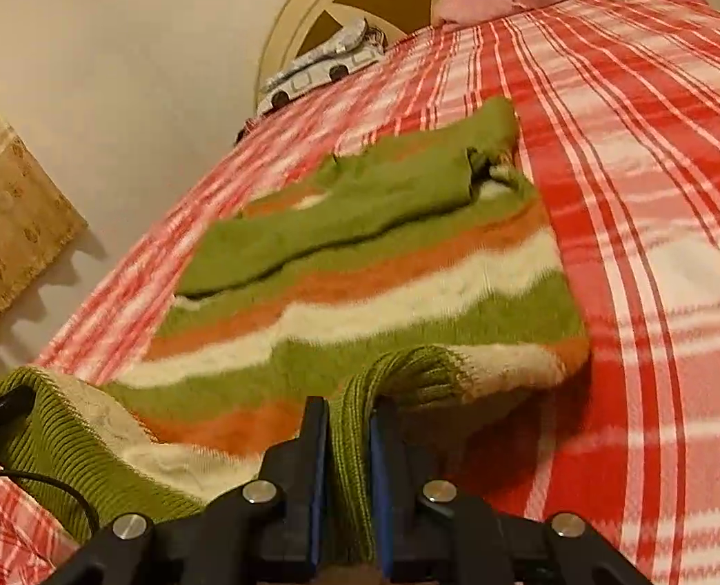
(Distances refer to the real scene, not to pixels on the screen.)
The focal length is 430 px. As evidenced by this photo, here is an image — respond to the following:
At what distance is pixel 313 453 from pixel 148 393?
0.308m

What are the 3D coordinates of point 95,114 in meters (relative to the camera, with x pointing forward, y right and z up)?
(1.707, -1.319, 0.905)

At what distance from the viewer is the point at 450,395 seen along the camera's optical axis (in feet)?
0.392

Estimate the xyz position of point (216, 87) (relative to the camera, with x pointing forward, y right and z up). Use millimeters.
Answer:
(2029, -770, 1120)

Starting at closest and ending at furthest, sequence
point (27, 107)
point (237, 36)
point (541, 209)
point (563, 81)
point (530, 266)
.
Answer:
point (530, 266) → point (541, 209) → point (563, 81) → point (27, 107) → point (237, 36)

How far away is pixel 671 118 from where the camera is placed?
0.918 feet

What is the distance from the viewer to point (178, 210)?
39.51 inches

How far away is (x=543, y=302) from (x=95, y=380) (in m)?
0.506

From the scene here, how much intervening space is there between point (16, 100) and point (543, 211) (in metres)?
2.144

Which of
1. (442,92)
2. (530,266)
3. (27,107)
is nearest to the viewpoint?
(530,266)

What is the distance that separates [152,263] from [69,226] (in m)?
1.196

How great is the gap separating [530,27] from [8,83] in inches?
81.90

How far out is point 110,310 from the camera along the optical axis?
2.123ft

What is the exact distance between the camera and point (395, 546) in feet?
0.215

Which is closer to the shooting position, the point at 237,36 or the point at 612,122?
the point at 612,122

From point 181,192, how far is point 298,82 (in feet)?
3.258

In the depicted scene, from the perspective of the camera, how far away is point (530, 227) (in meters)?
0.240

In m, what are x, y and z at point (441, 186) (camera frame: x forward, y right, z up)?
(0.322, 0.064, 0.083)

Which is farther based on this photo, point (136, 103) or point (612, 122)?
point (136, 103)

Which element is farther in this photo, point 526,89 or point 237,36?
point 237,36

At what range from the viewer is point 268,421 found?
0.234 m

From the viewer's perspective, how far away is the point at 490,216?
27.7 centimetres

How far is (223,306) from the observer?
0.390 meters
